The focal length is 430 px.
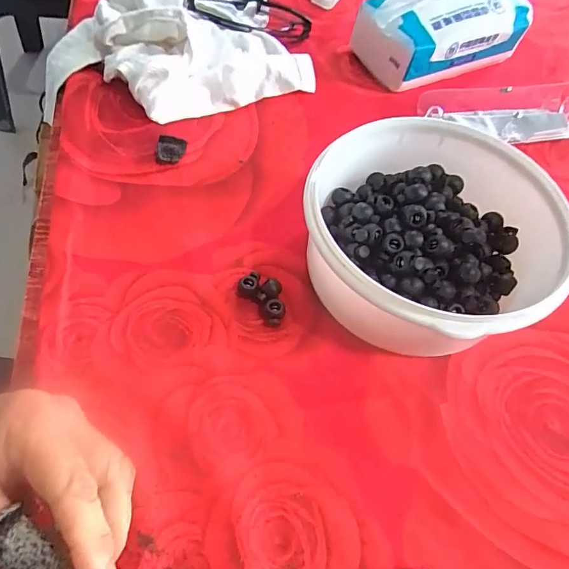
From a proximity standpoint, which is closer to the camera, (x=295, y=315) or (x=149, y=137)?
(x=295, y=315)

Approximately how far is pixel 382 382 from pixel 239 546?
0.433 ft

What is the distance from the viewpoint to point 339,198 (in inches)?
13.03

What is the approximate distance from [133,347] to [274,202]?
167 millimetres

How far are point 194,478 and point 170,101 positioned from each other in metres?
0.311

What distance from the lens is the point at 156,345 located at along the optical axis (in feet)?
0.909

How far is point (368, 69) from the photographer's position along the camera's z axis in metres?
0.458

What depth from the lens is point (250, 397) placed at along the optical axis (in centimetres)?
27.1

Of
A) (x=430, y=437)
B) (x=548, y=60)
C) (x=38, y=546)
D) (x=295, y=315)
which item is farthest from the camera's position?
(x=548, y=60)

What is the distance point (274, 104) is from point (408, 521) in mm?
363

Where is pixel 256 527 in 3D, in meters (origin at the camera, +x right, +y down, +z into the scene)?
(-0.016, 0.134, 0.234)

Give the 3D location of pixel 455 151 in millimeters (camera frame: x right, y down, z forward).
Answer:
(122, -97, 326)

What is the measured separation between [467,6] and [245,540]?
48.4cm

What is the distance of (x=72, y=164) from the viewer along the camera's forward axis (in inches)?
13.63

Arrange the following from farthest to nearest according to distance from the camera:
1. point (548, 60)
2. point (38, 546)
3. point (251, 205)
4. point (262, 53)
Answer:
point (548, 60)
point (262, 53)
point (251, 205)
point (38, 546)

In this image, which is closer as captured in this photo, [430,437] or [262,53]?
[430,437]

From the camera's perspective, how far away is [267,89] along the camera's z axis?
41.9cm

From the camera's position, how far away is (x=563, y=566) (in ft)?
0.799

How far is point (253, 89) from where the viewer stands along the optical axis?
0.412 meters

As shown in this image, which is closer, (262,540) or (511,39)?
(262,540)

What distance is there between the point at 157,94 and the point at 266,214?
0.461 ft

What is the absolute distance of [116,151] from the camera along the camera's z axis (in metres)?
0.361

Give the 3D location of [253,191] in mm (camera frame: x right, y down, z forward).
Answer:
(-28, -79, 367)
